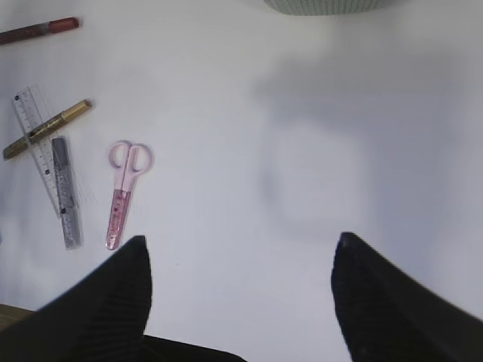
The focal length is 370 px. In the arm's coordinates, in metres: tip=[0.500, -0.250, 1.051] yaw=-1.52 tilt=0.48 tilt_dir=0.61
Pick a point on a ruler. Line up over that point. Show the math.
Ruler: at (29, 118)
Where the gripper would land: (302, 184)
Gap right in the picture ≈ -0.331 m
Gap up in the picture ≈ 0.077 m
Picture right, in the arm's axes = (cos(yaw), sin(yaw)) = (cos(-1.52), sin(-1.52)) = (0.051, -0.999)
Picture up, in the arm's axes = (-sin(yaw), cos(yaw)) = (0.999, 0.051)
Move = gap right × picture right + gap up × picture up = -0.331 × (0.051, -0.999) + 0.077 × (0.999, 0.051) = (0.060, 0.335) m
Goal = tip + move = (0.500, -0.250) + (0.060, 0.335) = (0.560, 0.085) m
Distance to move = √(0.060² + 0.335²) = 0.340 m
Already lined up (within 0.02 m)? 0.340 ≥ 0.02, so no
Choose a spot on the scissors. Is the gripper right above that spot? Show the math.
Scissors: at (128, 173)
Where the gripper would land: (302, 184)
Gap right in the picture ≈ -0.196 m
Gap up in the picture ≈ 0.010 m
Picture right, in the arm's axes = (cos(yaw), sin(yaw)) = (cos(-1.52), sin(-1.52)) = (0.051, -0.999)
Picture up, in the arm's axes = (-sin(yaw), cos(yaw)) = (0.999, 0.051)
Move = gap right × picture right + gap up × picture up = -0.196 × (0.051, -0.999) + 0.010 × (0.999, 0.051) = (0.000, 0.196) m
Goal = tip + move = (0.500, -0.250) + (0.000, 0.196) = (0.500, -0.054) m
Distance to move = √(0.000² + 0.196²) = 0.196 m
Lined up (within 0.02 m)? 0.196 ≥ 0.02, so no
